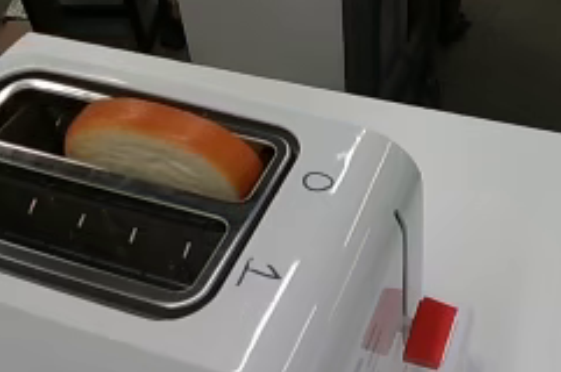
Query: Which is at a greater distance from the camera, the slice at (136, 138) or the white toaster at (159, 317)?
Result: The slice lies farther out.
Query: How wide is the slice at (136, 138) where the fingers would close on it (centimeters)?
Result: I'd estimate 3.3 centimeters.
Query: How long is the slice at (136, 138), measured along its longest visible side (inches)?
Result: Maybe 3.6 inches.
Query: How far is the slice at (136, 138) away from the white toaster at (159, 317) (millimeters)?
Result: Estimated: 89 millimeters.
